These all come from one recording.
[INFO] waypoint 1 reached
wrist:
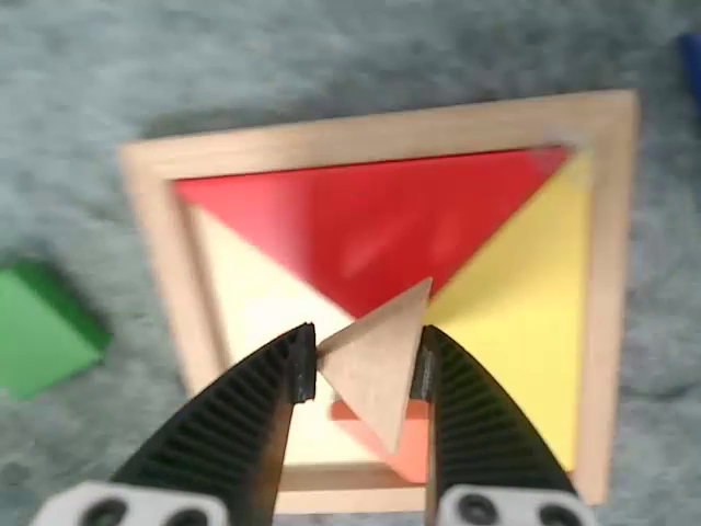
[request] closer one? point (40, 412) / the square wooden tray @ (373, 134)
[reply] the square wooden tray @ (373, 134)
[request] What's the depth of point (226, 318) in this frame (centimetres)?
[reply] 14.5 centimetres
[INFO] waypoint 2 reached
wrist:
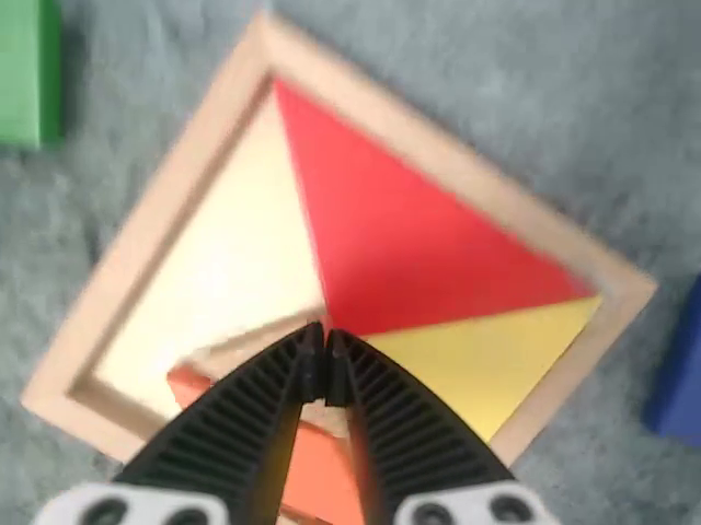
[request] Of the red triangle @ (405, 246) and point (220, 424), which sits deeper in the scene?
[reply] the red triangle @ (405, 246)
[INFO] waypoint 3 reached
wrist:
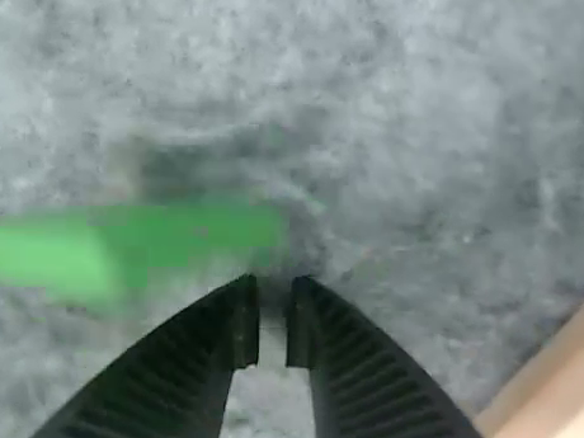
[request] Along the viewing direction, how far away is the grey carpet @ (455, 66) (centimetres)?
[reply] 10.6 centimetres
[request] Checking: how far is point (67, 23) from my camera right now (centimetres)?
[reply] 10.9 centimetres
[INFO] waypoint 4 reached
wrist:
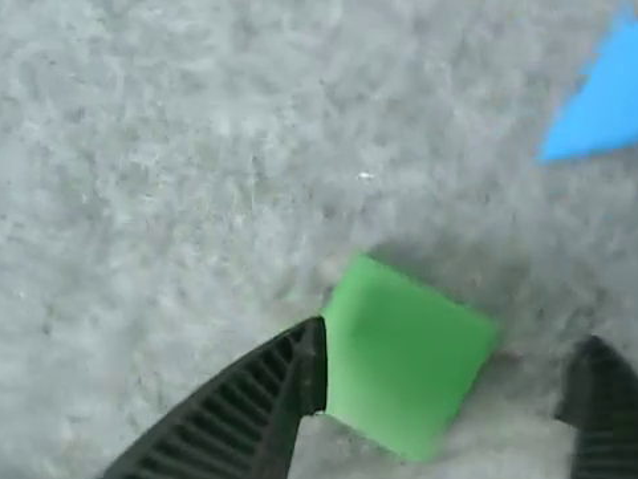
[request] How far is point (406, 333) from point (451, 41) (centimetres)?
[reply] 6.7 centimetres
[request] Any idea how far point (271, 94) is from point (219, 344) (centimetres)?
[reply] 6.3 centimetres
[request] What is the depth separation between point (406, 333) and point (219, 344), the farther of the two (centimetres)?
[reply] 2.3 centimetres
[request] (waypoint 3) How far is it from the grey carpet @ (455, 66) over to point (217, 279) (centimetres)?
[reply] 6.3 centimetres
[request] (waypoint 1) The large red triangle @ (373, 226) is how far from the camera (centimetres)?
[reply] 12.4 centimetres
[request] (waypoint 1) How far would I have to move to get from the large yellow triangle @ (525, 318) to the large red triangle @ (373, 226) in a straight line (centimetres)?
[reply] 4.8 centimetres
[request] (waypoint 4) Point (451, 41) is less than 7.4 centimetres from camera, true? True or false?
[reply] false
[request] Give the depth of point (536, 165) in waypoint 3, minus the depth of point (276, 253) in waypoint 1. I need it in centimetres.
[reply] -2.1 centimetres
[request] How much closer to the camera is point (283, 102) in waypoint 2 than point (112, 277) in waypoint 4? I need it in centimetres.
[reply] 4.1 centimetres
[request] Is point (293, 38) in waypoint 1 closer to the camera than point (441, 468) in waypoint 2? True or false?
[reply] false
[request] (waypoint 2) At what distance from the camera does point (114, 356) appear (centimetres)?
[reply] 13.9 centimetres
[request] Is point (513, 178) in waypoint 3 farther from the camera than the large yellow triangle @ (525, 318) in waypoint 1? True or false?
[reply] false
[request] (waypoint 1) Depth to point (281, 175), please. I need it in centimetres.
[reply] 12.1 centimetres
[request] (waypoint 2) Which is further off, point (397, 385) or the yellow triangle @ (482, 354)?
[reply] the yellow triangle @ (482, 354)
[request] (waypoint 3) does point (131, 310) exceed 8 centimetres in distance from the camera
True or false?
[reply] true
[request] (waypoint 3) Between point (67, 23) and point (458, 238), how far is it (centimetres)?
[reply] 8.7 centimetres
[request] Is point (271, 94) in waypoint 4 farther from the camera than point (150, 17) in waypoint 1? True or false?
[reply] true
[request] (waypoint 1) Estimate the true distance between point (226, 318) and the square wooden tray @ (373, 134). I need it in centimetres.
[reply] 6.9 centimetres
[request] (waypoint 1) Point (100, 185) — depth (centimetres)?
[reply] 13.6 centimetres
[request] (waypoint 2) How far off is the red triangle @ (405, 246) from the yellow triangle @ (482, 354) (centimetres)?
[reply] 3.6 centimetres
